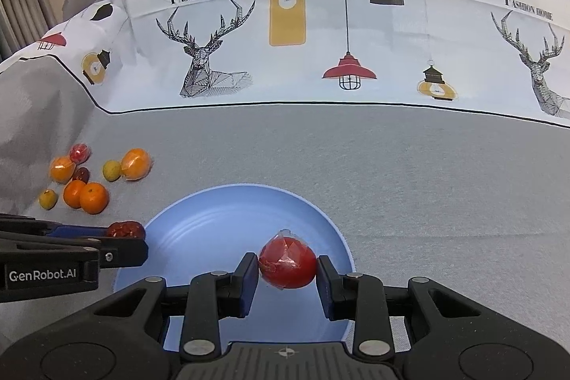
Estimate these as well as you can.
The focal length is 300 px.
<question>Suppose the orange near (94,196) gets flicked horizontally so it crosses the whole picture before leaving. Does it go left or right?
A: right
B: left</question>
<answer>A</answer>
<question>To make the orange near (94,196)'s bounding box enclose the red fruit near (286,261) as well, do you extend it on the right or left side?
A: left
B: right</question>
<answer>B</answer>
